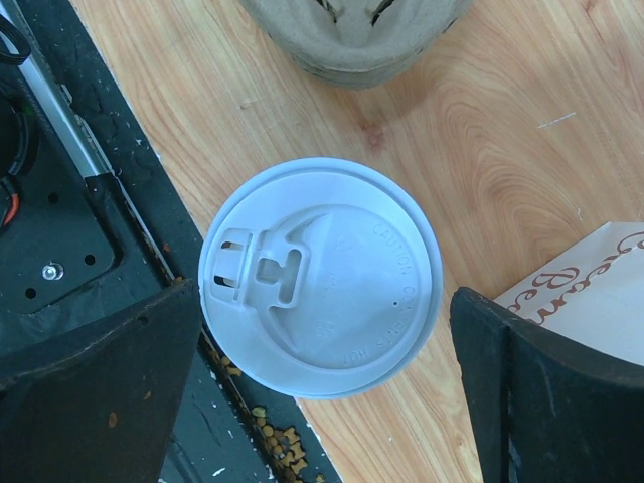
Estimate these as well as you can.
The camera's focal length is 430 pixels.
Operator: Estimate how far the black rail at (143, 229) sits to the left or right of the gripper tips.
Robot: Should be 118 millimeters to the left.
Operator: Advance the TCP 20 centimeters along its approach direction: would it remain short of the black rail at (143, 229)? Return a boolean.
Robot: False
